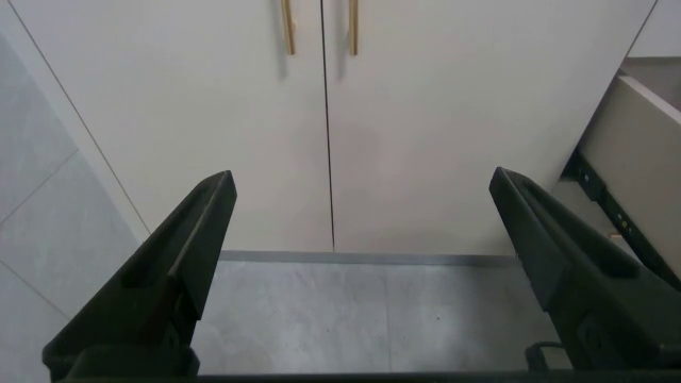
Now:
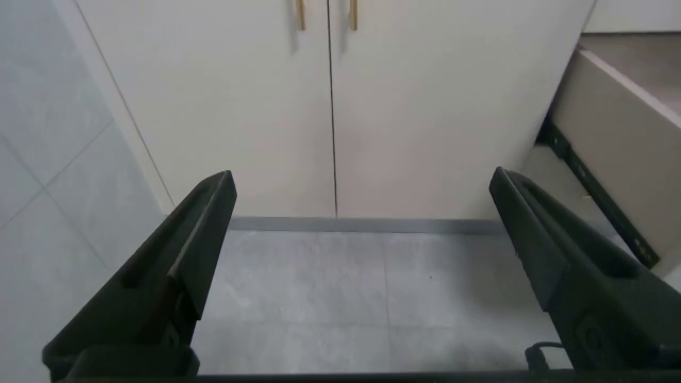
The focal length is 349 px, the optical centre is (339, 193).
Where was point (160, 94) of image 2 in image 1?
[128, 123]
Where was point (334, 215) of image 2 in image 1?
[331, 249]
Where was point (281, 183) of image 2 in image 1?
[271, 217]
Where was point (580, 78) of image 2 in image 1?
[620, 109]
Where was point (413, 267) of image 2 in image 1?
[418, 306]
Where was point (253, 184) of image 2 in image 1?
[240, 218]
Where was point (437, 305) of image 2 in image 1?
[446, 352]
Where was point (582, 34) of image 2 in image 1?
[626, 57]
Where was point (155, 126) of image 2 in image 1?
[126, 157]
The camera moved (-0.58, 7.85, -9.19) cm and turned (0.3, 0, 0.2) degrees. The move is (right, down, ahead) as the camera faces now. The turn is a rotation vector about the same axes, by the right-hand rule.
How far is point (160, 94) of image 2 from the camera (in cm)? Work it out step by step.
Same point in image 1: (128, 123)
Lens distortion: small
Without the rotation = (128, 123) rotated by (-0.3, 0, -0.2) degrees = (128, 126)
Shift in x = 128 - 160 = -32 px
Pixels from centre = 128 - 339 = -211 px
Depth = (focal length · move right - pixels from centre · move ahead) / shift = (349 · (-0.58) - (-211) · (-9.19)) / (-32) = (-202.42 - 1939.09) / (-32) = -2141.51 / (-32) = 66.9 cm
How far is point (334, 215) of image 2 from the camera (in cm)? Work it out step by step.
Same point in image 1: (331, 249)
Lens distortion: small
Without the rotation = (331, 249) rotated by (-0.3, 0, -0.2) degrees = (331, 251)
Shift in y = 251 - 215 = 36 px
Pixels from centre = 251 - 193 = 58 px
Depth = (focal length · move down - pixels from centre · move ahead) / shift = (349 · 7.85 - 58 · (-9.19)) / 36 = (2739.65 - (-533.02)) / 36 = 3272.67 / 36 = 90.9 cm
